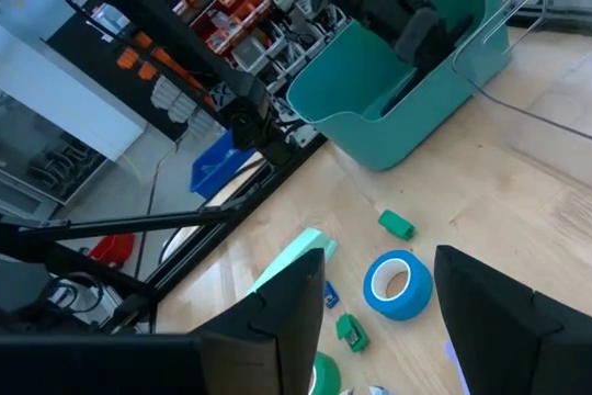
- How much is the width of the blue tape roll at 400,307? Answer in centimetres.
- 6.4 cm
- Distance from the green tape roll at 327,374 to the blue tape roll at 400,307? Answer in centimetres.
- 9.3 cm
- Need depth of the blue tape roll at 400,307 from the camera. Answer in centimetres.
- 31.3 cm
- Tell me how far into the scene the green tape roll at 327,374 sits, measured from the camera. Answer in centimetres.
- 32.4 cm
